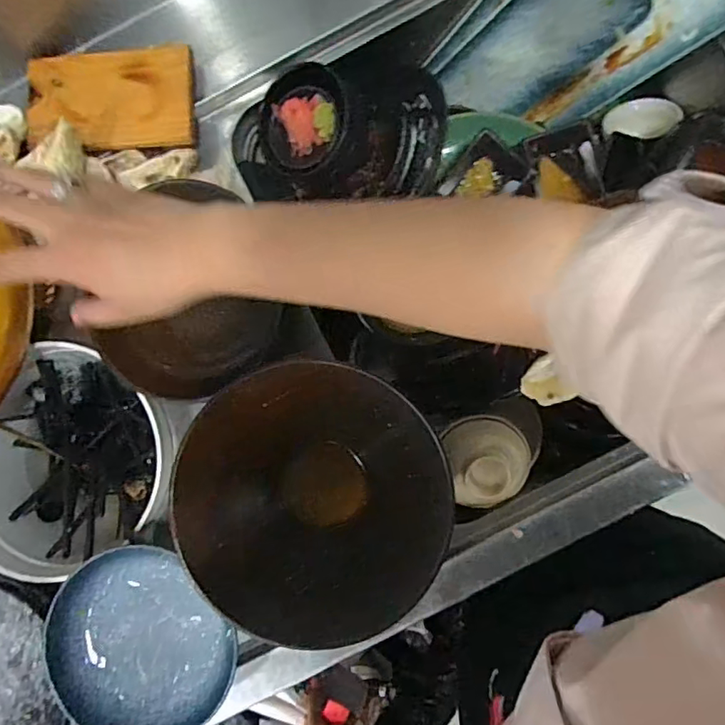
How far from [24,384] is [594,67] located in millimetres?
758

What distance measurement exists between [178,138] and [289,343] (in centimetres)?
23.4

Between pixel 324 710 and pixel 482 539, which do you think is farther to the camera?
pixel 324 710

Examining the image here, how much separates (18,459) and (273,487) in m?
0.38

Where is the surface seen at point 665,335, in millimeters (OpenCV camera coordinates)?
(110, -10, 194)

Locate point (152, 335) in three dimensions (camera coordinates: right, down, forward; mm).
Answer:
(-201, -26, 512)

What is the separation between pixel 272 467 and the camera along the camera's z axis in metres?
0.48

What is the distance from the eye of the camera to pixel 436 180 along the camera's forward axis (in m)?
0.53

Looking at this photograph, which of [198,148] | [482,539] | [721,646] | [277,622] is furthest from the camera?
[198,148]

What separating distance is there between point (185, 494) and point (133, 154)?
14.30 inches

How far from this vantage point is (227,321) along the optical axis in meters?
0.53

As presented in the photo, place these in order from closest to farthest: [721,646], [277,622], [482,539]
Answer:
1. [721,646]
2. [277,622]
3. [482,539]

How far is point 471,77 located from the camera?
65.9cm

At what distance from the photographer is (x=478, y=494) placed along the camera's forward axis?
51.1 centimetres

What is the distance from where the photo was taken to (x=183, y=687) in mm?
481

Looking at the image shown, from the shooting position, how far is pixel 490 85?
664 mm

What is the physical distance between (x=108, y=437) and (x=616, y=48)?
0.73m

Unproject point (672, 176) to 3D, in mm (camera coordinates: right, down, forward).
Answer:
(142, -85, 244)

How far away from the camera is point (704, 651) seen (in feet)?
0.61

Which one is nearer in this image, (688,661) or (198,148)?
(688,661)

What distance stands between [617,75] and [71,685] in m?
0.83

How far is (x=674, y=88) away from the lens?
2.087 feet

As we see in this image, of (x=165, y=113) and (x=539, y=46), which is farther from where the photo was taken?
(x=539, y=46)
